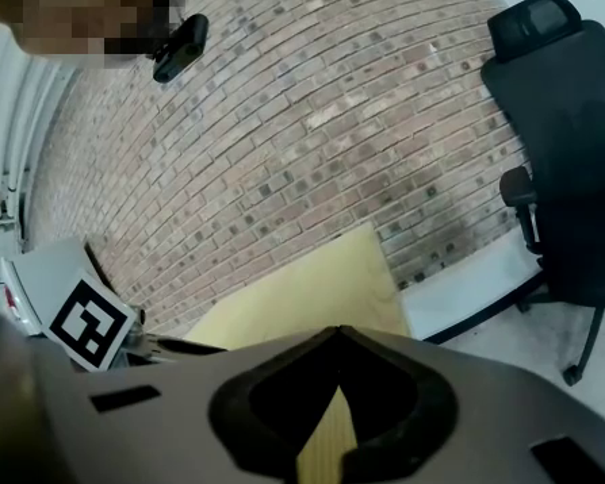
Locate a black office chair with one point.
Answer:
[593, 171]

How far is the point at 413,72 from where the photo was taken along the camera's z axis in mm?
492

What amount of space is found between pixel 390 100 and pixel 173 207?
3.218 ft

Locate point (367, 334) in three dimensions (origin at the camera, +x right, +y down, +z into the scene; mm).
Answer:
(32, 49, 97)

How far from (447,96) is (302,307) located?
31.48 inches

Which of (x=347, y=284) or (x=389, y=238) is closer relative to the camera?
(x=347, y=284)

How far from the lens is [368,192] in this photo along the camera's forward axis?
67.2cm

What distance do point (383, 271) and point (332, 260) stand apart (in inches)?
6.61

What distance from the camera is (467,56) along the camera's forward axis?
408 mm

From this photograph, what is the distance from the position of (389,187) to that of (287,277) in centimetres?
46.2

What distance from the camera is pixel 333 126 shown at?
2.042ft

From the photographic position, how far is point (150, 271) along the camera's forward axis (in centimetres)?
103.1

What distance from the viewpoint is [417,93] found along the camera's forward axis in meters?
0.516

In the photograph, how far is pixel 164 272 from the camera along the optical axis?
100.6 centimetres

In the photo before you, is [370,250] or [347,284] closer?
[347,284]

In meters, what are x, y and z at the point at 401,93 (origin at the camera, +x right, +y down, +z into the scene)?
(0.319, -0.503, 0.531)

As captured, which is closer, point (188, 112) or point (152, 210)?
point (188, 112)

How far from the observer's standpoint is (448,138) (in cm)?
54.1
